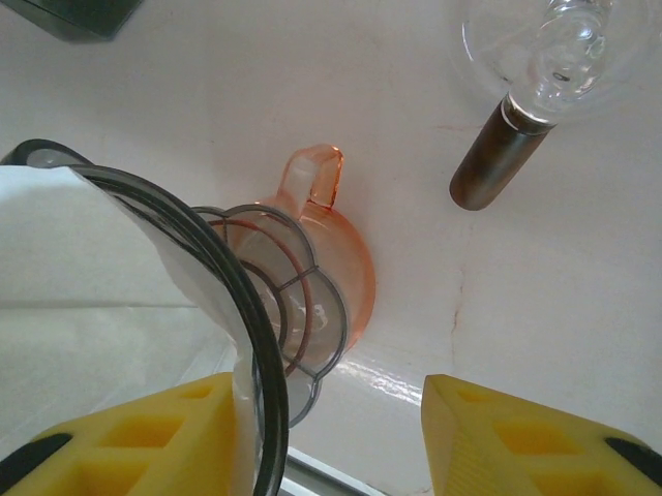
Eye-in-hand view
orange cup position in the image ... column 347, row 248
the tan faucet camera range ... Not found.
